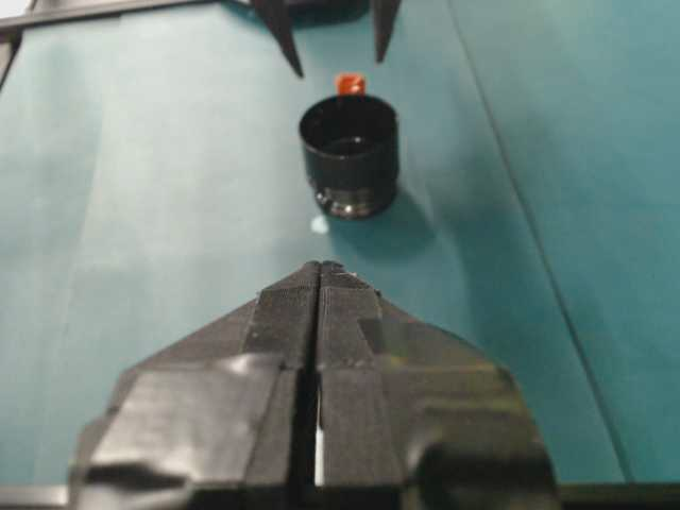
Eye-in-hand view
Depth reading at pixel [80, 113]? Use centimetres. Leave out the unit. 64.5
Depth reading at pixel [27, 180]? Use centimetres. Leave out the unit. 58.2
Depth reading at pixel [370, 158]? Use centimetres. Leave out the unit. 45.7
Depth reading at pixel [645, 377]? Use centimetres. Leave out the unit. 39.9
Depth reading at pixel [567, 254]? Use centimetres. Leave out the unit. 47.0
